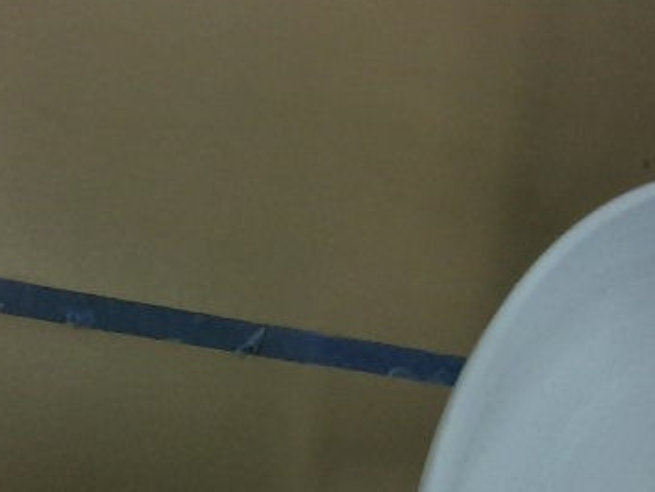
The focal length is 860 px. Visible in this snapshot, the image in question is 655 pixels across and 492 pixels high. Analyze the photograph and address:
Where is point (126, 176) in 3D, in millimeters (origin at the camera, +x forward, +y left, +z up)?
(260, 60, 21)

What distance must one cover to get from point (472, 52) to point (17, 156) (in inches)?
5.58

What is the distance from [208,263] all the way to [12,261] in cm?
5.7

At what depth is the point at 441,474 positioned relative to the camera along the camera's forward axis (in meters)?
0.166

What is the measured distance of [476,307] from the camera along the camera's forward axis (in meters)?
0.271

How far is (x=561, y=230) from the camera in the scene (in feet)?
0.904

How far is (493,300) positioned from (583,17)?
0.310 ft

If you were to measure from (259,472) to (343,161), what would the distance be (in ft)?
0.327

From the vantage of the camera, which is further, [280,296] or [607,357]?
[280,296]

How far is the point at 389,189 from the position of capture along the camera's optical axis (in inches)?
10.60

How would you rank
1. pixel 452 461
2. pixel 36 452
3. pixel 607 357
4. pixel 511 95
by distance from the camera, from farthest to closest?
pixel 511 95
pixel 36 452
pixel 607 357
pixel 452 461

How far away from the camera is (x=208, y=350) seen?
261 millimetres

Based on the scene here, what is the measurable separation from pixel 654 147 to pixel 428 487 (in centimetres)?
16.5

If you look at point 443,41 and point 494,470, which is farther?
point 443,41

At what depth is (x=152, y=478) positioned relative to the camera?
258mm

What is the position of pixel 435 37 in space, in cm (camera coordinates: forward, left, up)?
(27.3, -3.4, 6.4)

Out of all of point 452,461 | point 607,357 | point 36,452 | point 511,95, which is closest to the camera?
point 452,461

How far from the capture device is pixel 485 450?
0.179m

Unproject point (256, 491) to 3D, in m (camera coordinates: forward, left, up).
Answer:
(0.261, 0.022, -0.076)

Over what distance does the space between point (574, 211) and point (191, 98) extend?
125 millimetres

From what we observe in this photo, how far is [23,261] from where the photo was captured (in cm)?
25.5

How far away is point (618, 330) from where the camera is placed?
193 mm

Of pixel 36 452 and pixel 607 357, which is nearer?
pixel 607 357
